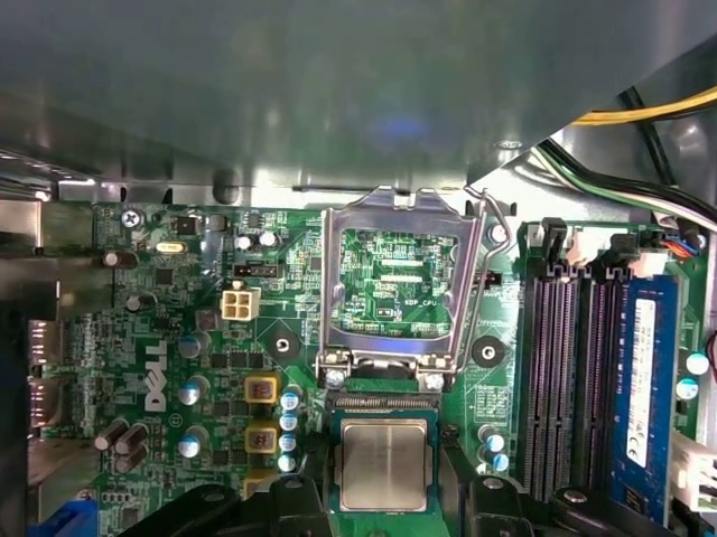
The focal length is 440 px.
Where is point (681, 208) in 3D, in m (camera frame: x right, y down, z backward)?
(0.115, -0.023, -0.155)

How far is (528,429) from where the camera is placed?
159mm

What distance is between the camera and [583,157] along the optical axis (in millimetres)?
170

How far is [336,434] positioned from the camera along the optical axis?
0.154 metres

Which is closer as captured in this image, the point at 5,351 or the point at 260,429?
the point at 5,351

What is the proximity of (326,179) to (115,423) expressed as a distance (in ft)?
0.384

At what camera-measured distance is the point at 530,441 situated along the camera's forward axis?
15.9 cm

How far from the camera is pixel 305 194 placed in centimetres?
16.7

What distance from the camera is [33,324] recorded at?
154 millimetres

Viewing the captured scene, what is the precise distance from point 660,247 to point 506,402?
7.7cm

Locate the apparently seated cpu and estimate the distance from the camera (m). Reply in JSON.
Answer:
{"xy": [384, 464], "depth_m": 0.151}

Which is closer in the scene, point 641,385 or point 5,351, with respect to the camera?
point 5,351

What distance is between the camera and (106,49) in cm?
5.6

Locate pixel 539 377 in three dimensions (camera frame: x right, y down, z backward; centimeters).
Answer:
(6.5, 3.7, -15.9)

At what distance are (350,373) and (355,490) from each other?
40 millimetres

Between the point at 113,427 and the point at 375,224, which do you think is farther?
the point at 113,427

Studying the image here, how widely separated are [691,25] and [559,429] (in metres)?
0.145

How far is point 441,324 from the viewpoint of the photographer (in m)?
0.163
